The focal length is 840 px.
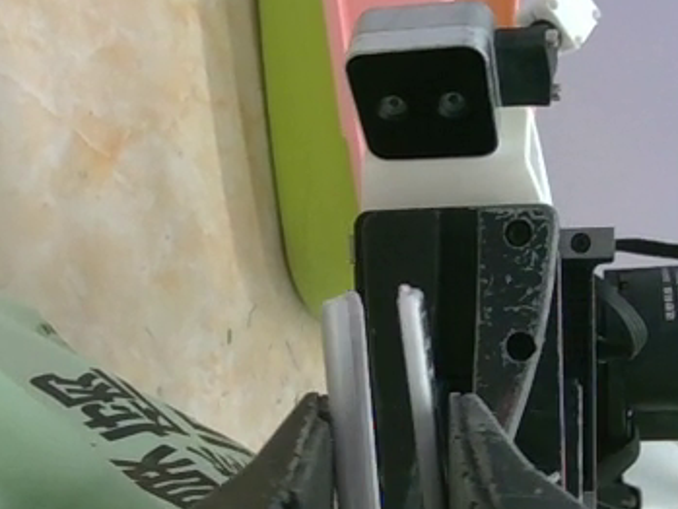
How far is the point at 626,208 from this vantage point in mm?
896

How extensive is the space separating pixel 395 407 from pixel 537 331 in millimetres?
43

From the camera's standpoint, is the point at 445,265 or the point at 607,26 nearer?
the point at 445,265

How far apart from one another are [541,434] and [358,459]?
0.112 metres

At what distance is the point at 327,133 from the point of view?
21.44 inches

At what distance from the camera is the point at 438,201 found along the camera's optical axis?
0.260 m

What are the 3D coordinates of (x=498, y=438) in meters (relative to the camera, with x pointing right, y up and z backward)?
(0.023, -0.026, -0.116)

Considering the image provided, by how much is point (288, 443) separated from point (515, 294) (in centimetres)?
12.1

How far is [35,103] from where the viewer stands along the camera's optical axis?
1.255 feet

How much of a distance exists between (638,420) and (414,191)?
0.136 meters

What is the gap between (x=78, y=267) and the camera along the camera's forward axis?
1.274 feet

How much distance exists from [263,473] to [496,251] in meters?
0.139

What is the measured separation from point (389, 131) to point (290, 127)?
0.322 meters

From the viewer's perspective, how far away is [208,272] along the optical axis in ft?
1.595

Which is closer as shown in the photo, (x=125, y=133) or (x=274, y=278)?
(x=125, y=133)

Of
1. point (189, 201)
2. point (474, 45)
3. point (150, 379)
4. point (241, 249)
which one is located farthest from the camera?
point (241, 249)

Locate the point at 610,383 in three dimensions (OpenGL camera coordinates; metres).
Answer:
(0.101, -0.048, -0.302)

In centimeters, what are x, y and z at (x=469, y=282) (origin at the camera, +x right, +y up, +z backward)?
(3.6, -0.8, -22.8)

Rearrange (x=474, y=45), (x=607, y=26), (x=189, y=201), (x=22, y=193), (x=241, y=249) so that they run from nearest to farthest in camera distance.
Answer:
(x=474, y=45) → (x=22, y=193) → (x=189, y=201) → (x=241, y=249) → (x=607, y=26)

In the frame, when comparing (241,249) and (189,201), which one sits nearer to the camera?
(189,201)

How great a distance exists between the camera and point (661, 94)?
2.888 feet

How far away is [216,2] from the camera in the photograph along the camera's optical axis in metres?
0.556

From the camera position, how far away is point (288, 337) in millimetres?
563
